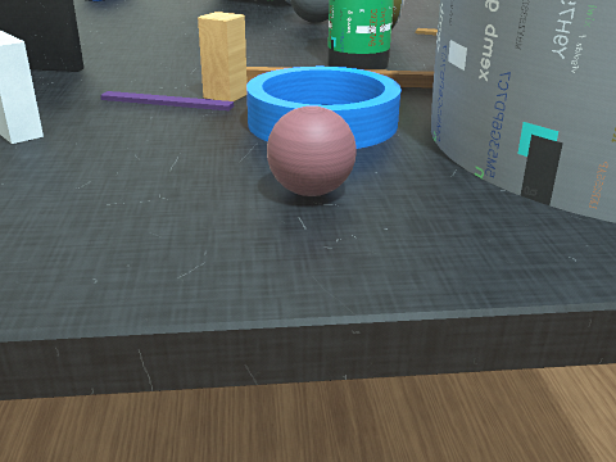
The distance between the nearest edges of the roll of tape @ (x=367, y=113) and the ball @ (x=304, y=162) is 3.4cm.
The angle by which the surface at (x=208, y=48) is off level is 90 deg.
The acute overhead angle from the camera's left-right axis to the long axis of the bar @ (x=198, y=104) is 13 deg.
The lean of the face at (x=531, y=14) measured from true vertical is 1 deg.
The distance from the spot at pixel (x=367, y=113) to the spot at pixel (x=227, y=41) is 11.9cm.
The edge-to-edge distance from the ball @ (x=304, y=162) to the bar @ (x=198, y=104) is 11.5cm.
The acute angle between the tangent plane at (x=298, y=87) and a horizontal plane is 90 deg.
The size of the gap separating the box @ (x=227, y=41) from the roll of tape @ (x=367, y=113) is 2.6cm.
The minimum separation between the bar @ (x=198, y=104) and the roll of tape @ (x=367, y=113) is 1.9cm.
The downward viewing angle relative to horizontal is 29 deg.
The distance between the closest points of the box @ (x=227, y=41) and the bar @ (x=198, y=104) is 0.5cm.
